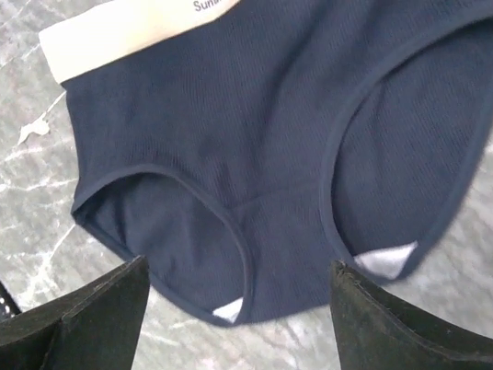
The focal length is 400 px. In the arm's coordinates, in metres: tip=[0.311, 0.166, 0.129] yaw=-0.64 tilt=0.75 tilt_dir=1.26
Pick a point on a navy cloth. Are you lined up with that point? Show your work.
Navy cloth: at (282, 133)
Spot straight below the gripper: (296, 217)
Offset right in the picture ≈ -0.010 m
Offset up in the picture ≈ 0.054 m
Picture right, in the arm's axes = (cos(yaw), sin(yaw)) = (cos(-0.64), sin(-0.64)) = (0.802, -0.597)
Picture up, in the arm's axes = (-sin(yaw), cos(yaw)) = (0.597, 0.802)
Move = offset right × picture right + offset up × picture up = -0.010 × (0.802, -0.597) + 0.054 × (0.597, 0.802) = (0.024, 0.049) m
Target = tip + move = (0.311, 0.166) + (0.024, 0.049) = (0.335, 0.215) m
Distance to move = √(0.024² + 0.049²) = 0.055 m
Lined up (within 0.02 m)? 0.055 ≥ 0.02, so no
